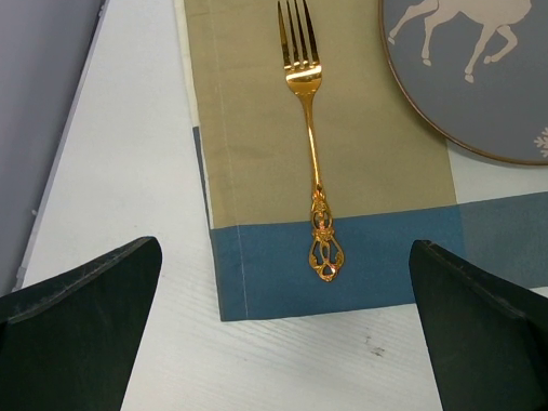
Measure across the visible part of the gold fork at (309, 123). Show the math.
True size ≈ 21.1 cm
Edge pixels: (294, 0), (330, 281)
Apparent size = sqrt((330 - 294)^2 + (281 - 0)^2) = 283 px
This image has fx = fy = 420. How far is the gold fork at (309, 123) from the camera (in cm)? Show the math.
Distance from the camera = focal length * true size / apparent size = 420 * 21.1 / 283 = 31.3 cm
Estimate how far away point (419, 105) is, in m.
0.29
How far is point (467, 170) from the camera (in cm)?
29.7
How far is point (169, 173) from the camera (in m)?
0.33
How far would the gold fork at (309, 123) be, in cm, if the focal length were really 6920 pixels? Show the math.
Distance from the camera = focal length * true size / apparent size = 6920 * 21.1 / 283 = 515.9 cm
